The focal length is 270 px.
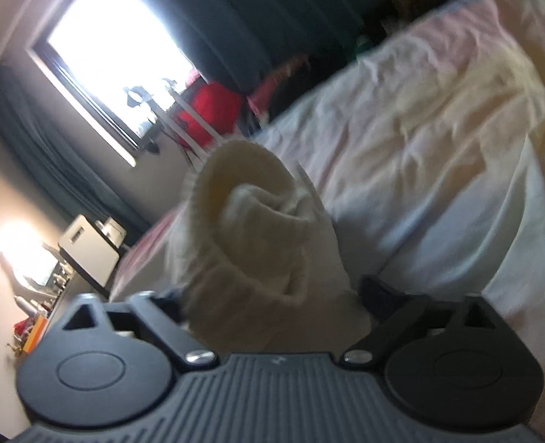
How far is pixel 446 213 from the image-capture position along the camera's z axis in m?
0.165

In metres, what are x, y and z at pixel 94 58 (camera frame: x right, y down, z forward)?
(-1.236, -1.110, 1.300)

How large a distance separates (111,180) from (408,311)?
205.2 cm

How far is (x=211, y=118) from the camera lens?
46.69 inches

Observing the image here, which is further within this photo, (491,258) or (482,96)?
(482,96)

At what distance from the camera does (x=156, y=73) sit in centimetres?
142.8

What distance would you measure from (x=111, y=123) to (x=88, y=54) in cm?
56.9

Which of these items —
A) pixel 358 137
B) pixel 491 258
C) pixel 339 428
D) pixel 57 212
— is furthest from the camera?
pixel 57 212

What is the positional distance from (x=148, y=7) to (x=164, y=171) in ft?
3.555

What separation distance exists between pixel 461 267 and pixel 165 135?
68.54 inches

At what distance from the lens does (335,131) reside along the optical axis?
0.362 m

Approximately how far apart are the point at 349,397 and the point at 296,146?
40.9 centimetres

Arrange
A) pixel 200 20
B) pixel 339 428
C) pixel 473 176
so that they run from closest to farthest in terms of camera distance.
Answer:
pixel 339 428, pixel 473 176, pixel 200 20

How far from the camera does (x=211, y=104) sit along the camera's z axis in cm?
115.3

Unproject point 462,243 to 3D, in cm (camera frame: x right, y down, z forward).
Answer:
(12.0, 1.5, 14.0)

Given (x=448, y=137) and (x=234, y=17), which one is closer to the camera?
(x=448, y=137)

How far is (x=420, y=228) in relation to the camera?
17.4 cm

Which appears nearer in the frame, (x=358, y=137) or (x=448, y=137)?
(x=448, y=137)

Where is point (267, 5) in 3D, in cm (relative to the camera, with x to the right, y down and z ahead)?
(-3.7, -115.4, 110.6)

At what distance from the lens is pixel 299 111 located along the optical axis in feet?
1.681

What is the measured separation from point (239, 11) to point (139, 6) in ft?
2.272

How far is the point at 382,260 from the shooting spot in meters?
0.178

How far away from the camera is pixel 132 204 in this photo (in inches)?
70.98
